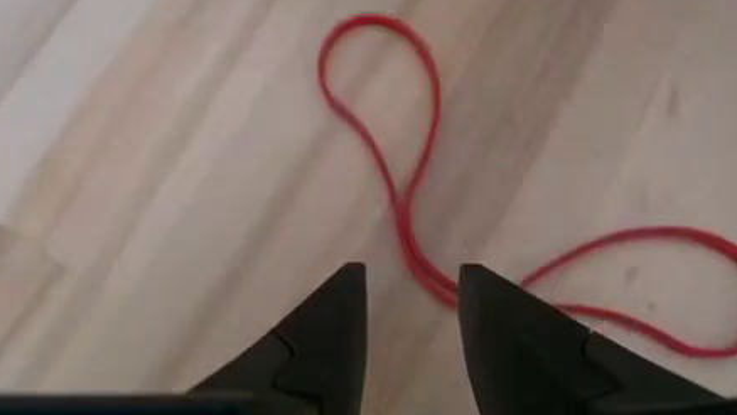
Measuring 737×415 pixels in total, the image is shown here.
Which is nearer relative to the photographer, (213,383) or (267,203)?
(213,383)

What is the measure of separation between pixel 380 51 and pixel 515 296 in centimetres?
8.8

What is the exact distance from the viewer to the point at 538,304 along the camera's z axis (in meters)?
0.085

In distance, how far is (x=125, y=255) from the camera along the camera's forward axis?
14.1cm

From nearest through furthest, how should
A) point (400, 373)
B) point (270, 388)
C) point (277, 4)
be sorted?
point (270, 388) < point (400, 373) < point (277, 4)

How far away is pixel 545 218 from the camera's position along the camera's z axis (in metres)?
0.135

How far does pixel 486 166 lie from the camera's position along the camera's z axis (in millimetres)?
140

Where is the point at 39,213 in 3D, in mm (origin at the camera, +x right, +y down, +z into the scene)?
(-89, 2, 146)

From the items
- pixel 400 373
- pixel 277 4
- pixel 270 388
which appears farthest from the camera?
pixel 277 4

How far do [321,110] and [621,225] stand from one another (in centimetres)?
8.2

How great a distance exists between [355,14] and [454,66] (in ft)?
0.108

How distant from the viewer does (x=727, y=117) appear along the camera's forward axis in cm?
13.8

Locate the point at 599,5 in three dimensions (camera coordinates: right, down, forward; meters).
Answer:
(0.064, -0.056, 0.150)

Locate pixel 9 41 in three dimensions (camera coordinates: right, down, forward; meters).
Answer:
(-0.109, -0.050, 0.163)

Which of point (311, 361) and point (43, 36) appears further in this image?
point (43, 36)

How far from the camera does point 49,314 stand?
5.44 inches

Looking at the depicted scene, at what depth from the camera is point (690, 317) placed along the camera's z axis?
126mm

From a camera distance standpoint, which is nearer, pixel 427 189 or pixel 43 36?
pixel 427 189

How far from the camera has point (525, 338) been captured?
0.239 ft

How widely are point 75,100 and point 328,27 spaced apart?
0.248 feet

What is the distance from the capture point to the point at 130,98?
0.154m

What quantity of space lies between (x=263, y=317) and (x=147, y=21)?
9.6 cm

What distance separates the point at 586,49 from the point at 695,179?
4.4cm
